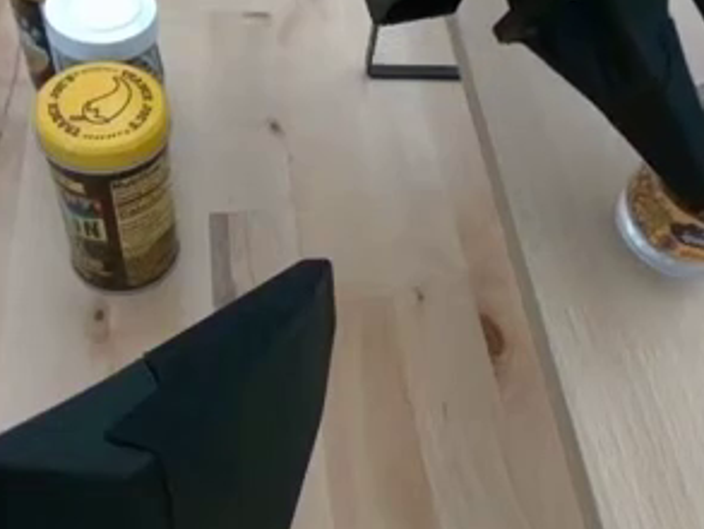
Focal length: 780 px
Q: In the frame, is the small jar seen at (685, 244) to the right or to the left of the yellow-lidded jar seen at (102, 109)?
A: right
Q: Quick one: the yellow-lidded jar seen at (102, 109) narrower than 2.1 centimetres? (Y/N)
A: N.
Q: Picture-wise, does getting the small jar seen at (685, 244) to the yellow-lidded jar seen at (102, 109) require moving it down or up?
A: up
